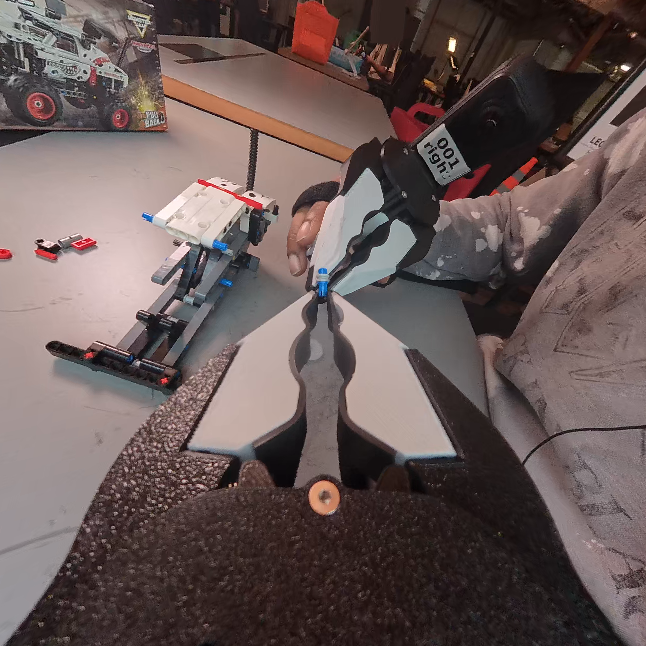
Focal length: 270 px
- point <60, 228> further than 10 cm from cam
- Yes
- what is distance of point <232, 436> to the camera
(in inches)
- Approximately 2.6 in.
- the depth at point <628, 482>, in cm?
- Maybe 16.9 cm.
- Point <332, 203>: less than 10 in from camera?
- Yes
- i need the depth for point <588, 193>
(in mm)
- About 280 mm.
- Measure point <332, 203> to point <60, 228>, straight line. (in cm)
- Approximately 26.0 cm.
